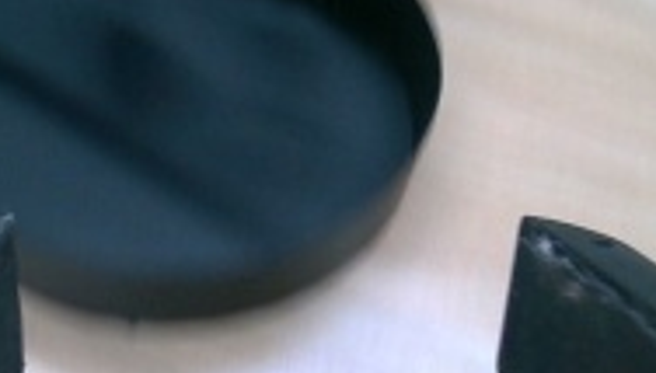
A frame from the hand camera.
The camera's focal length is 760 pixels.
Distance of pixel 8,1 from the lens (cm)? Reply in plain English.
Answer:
25.3 cm or so.
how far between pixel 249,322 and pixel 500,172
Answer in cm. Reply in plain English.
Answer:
Straight line: 9.3 cm.
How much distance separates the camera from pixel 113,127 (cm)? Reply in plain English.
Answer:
Close to 22.5 cm.
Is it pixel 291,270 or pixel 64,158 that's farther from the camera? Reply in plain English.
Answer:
Pixel 64,158 is further.
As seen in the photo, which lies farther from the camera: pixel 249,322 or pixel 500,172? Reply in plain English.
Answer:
Probably pixel 500,172.
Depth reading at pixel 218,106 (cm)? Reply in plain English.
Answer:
I'd estimate 23.6 cm.
